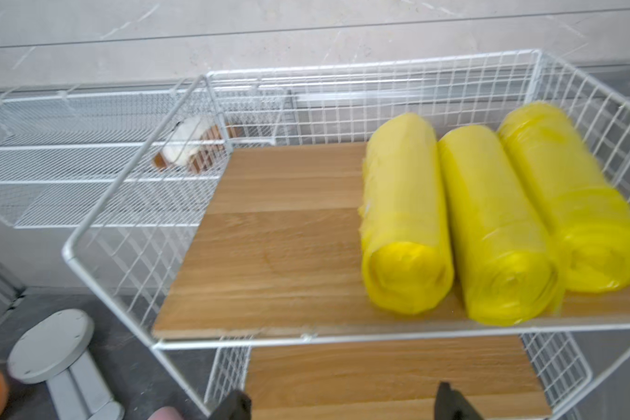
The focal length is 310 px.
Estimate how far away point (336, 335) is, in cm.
17.5
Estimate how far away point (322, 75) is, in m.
0.41
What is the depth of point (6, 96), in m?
0.43
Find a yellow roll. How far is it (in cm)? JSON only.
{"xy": [596, 229], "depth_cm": 15.5}
